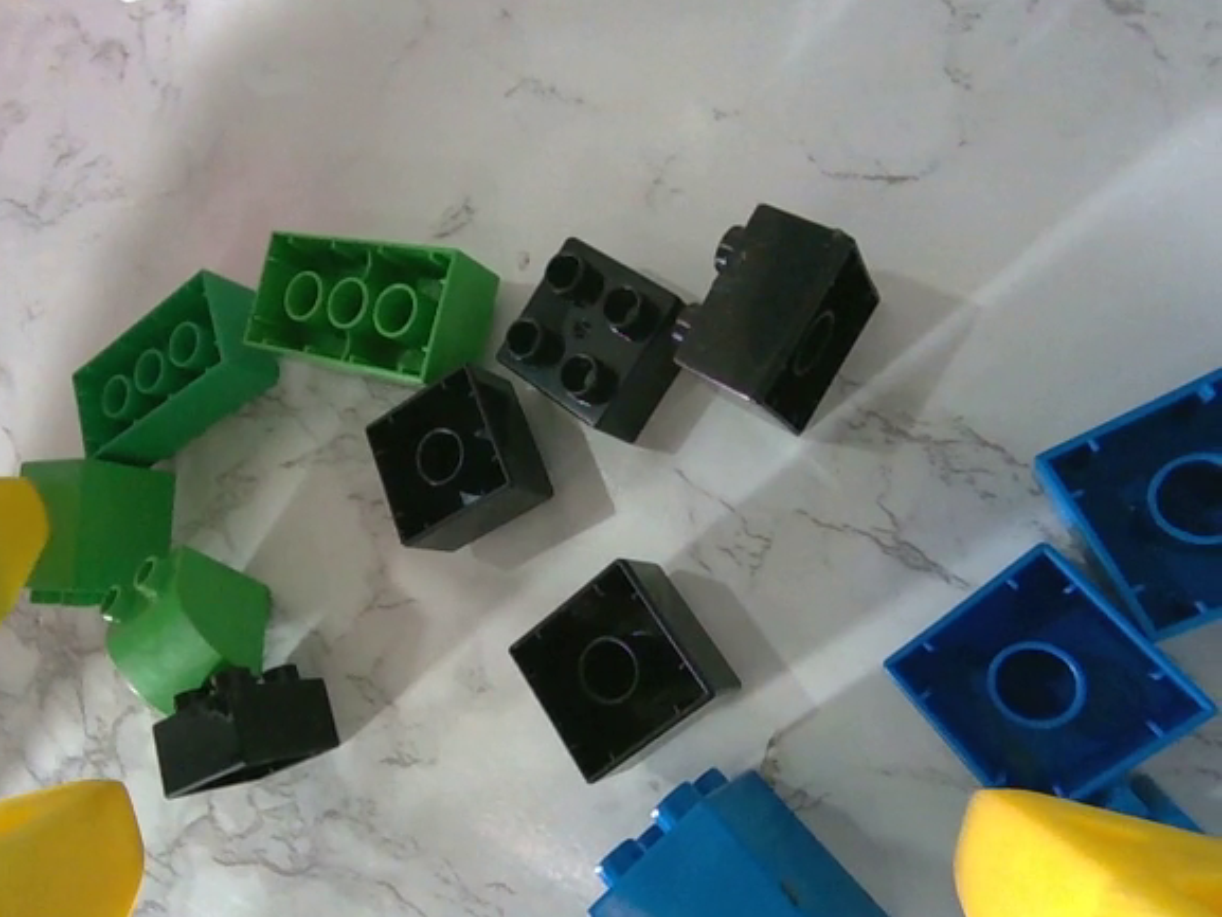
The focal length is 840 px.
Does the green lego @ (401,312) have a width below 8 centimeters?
Yep.

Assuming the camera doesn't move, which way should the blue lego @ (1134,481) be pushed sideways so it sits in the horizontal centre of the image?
Left.

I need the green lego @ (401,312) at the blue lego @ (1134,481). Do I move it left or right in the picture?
Right.

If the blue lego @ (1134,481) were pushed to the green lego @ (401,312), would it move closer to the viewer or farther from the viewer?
Farther.

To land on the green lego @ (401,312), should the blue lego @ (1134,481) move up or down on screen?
Up.

